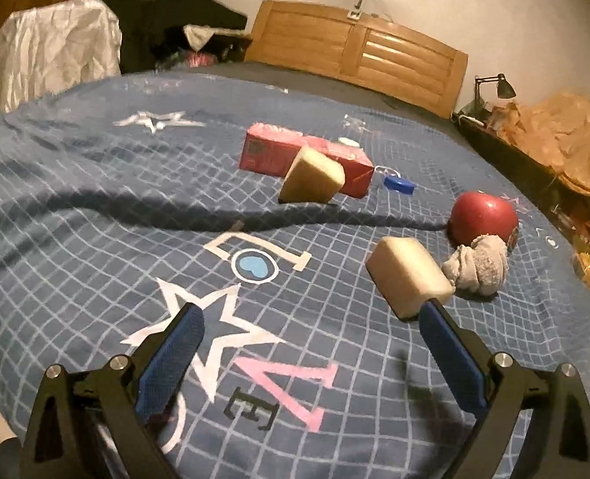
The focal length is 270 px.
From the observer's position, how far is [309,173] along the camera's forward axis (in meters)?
0.197

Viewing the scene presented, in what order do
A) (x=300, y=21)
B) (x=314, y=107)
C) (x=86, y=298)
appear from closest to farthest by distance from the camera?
(x=86, y=298) < (x=314, y=107) < (x=300, y=21)

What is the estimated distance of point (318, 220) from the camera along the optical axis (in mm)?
209

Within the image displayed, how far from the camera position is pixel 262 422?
8.3 centimetres

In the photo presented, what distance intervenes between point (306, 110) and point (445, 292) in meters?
0.550

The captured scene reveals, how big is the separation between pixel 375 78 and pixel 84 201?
177.8cm

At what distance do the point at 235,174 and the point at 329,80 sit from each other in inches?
56.35

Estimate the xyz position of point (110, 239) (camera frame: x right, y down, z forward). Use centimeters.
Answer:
(-11.2, 0.1, 13.5)

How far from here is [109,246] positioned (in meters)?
0.131

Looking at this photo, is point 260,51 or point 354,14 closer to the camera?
point 354,14

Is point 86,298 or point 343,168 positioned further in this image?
point 343,168

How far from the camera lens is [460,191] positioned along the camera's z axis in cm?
34.4

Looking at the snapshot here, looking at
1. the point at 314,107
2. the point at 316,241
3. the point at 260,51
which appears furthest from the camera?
the point at 260,51

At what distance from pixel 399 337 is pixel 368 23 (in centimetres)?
189.3

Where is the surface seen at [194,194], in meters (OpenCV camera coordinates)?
(-0.069, -0.030, 0.174)

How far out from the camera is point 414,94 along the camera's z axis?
1.426m

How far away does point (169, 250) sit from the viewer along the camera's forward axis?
144 mm

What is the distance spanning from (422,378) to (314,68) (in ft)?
6.080

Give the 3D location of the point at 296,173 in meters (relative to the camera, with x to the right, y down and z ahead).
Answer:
(0.001, -0.050, 0.200)

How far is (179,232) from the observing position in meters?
0.161

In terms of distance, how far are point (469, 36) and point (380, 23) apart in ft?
2.040

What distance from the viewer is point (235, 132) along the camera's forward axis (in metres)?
0.339

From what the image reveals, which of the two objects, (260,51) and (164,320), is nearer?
(164,320)
